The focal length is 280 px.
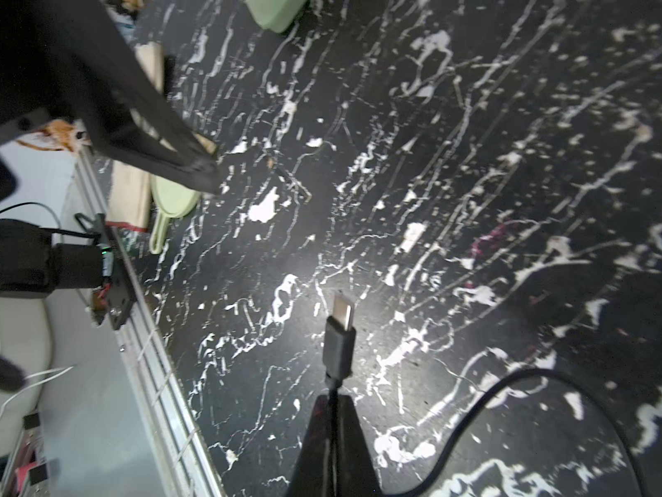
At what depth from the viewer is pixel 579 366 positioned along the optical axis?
0.129m

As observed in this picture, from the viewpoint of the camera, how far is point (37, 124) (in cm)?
12.1

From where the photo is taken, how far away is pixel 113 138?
11.8 centimetres

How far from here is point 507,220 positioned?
15.1 cm

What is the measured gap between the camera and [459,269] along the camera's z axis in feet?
0.534

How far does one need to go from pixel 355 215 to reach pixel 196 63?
0.990 ft

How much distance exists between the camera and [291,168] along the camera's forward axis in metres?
0.246

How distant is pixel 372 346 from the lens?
19.0cm

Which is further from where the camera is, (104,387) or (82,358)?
(82,358)

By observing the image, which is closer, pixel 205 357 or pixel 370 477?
pixel 370 477

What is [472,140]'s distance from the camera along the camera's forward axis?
0.164 m

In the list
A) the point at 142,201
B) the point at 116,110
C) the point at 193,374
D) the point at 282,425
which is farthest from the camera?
the point at 142,201

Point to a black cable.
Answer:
(530, 371)

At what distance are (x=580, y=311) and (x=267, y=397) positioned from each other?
0.752 ft

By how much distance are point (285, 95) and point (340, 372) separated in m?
0.244

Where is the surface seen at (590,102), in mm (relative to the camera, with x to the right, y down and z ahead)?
(128, -67, 135)

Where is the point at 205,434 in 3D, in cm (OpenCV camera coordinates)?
(-13.0, 18.1, 29.0)

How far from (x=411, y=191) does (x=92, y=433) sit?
61.0 centimetres

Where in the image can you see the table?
(510,129)
